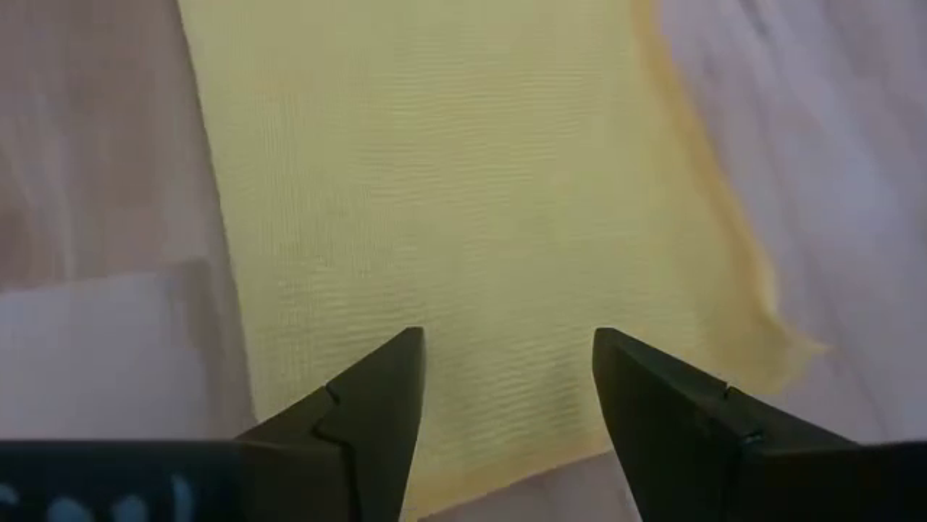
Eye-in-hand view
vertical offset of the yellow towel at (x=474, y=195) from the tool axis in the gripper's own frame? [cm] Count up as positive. 2.7
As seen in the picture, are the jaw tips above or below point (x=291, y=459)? above
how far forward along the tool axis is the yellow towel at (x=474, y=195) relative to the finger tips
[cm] 3.7
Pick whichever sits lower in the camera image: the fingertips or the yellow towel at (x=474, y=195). the fingertips
